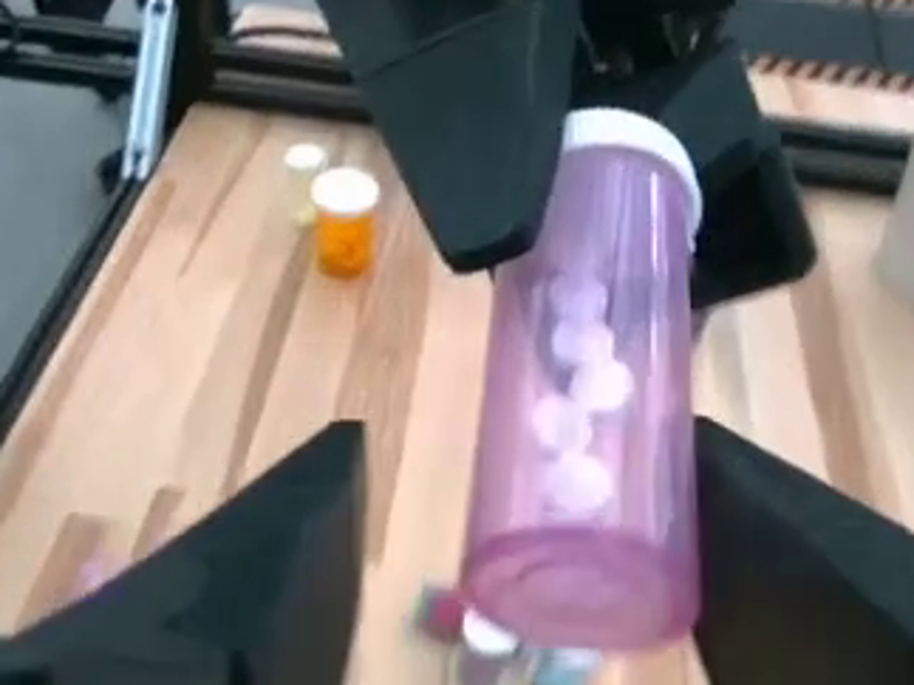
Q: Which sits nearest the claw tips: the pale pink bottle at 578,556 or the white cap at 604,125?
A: The pale pink bottle.
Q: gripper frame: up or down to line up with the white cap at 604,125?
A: Up.
